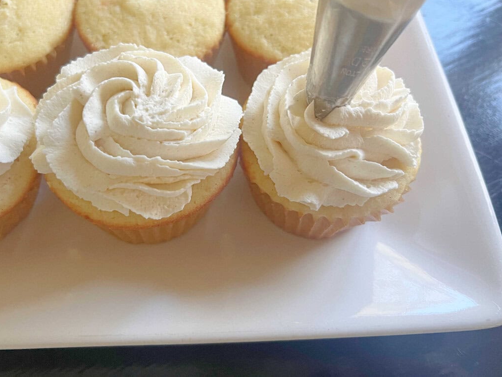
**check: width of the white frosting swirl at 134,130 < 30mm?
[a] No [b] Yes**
a

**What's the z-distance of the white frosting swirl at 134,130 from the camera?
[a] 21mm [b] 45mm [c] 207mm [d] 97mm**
c

